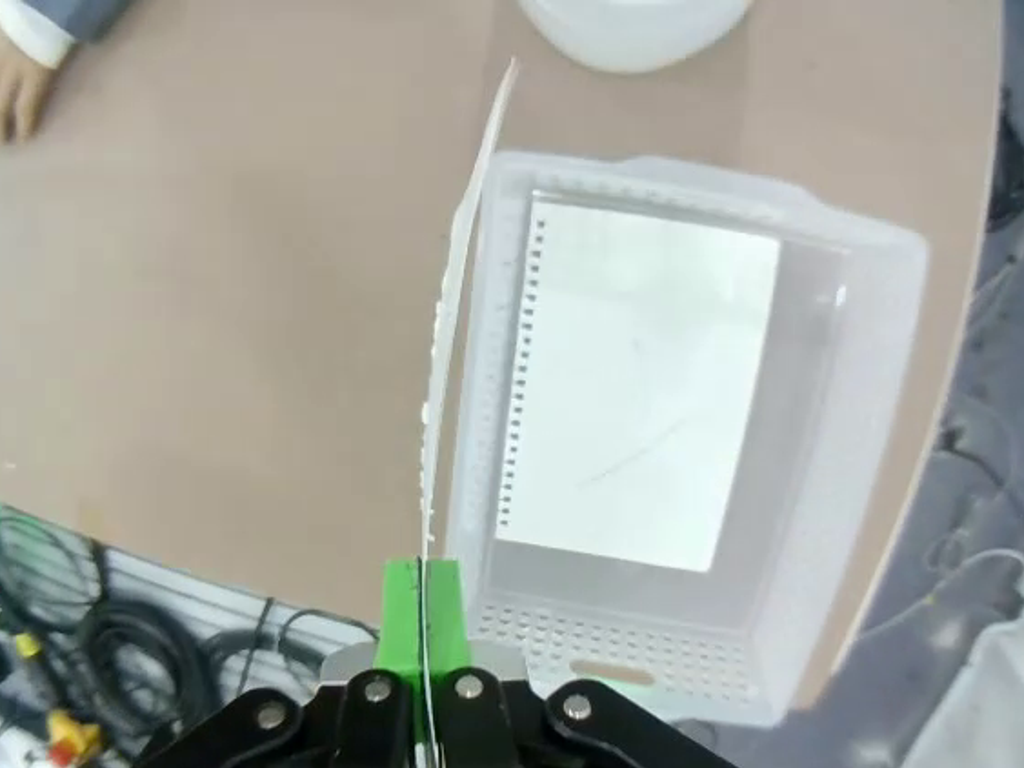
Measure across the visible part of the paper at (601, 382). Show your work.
Actual size ≈ 14.1 cm
Opposite edges: (513, 367), (750, 407)
Size in the image = sqrt((750 - 513)^2 + (407 - 367)^2) = 240 px
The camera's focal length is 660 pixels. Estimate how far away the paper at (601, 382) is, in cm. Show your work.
Distance from the camera = focal length * actual size / size in the image = 660 * 14.1 / 240 = 38.8 cm
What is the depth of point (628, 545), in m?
0.406
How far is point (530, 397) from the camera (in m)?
0.385
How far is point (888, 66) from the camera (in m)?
0.282
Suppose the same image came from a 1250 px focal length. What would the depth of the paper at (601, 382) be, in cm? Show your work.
Distance from the camera = focal length * actual size / size in the image = 1250 * 14.1 / 240 = 73.4 cm
